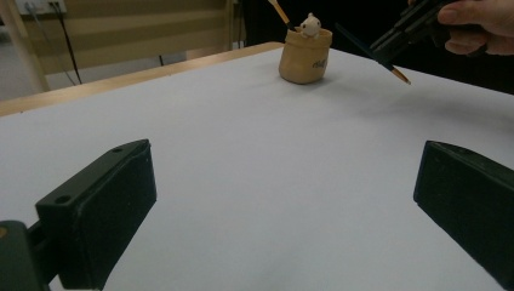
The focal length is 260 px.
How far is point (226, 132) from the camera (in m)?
0.30
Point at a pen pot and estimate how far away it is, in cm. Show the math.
Location: (304, 58)
Endpoints: (299, 82), (309, 36)
Size in the image = sqrt((309 - 299)^2 + (82 - 36)^2) = 47 px
Physical size: about 7.1 cm
Depth = focal length * physical size / size in the image = 260 * 7.1 / 47 = 39.3 cm
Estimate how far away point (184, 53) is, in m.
2.53
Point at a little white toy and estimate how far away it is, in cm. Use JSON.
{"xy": [310, 24], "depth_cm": 38.1}
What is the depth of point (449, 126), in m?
0.34
